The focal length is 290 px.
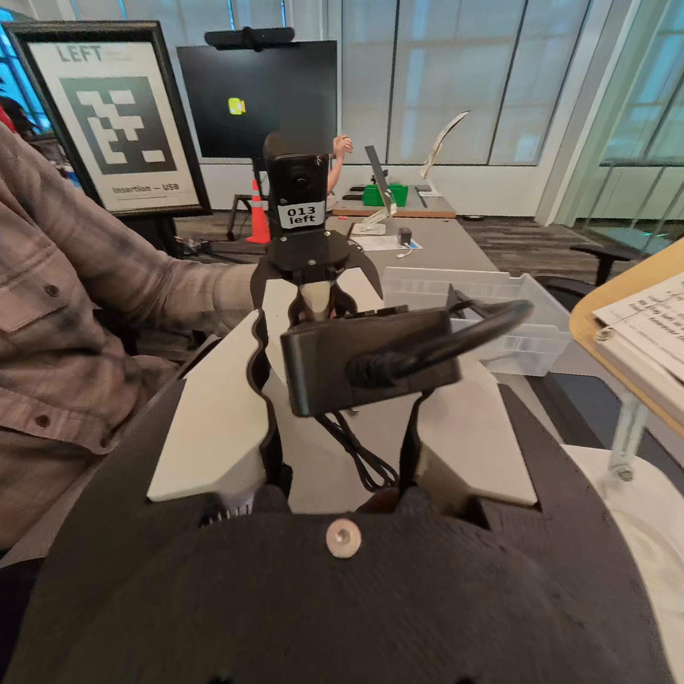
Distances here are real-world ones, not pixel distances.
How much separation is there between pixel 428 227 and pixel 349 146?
1038 millimetres

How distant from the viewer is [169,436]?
0.07 metres

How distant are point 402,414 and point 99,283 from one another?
0.43 m

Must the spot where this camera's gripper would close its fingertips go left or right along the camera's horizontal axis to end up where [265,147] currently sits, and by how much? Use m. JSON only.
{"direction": "left", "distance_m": 0.051}

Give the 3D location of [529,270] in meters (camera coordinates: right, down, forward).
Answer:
(1.884, -0.720, 2.876)

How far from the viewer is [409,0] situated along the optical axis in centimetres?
353.3

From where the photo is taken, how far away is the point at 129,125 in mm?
567

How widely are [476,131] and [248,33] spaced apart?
10.468 ft

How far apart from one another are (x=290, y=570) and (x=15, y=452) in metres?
0.37

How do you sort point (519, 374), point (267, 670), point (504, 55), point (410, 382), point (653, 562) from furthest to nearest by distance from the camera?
point (504, 55), point (519, 374), point (653, 562), point (410, 382), point (267, 670)

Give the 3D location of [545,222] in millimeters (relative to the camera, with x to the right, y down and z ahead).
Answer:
(3133, -1834, 4416)

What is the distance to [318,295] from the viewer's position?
25.9cm

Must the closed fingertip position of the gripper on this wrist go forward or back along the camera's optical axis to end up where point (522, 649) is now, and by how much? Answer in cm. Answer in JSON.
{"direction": "back", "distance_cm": 11.4}

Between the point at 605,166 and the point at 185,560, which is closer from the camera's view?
the point at 185,560

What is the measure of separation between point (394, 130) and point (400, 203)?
10.774 feet

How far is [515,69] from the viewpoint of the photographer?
3766 millimetres

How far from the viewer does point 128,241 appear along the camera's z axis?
36.9 cm

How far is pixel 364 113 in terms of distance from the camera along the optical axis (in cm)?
418.7

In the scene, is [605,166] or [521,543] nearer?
[521,543]

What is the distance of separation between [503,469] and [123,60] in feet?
2.68

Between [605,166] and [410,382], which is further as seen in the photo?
[605,166]

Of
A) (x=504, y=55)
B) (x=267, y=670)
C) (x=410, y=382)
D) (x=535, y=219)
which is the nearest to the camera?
(x=267, y=670)

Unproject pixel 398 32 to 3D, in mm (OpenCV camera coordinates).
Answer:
(732, -3989, 3696)

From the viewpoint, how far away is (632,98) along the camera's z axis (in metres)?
3.57

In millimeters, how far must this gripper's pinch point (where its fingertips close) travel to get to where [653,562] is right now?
358

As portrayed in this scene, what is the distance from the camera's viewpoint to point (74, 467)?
322mm

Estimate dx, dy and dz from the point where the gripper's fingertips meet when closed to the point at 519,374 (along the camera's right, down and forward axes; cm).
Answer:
(29.3, 6.8, 32.0)
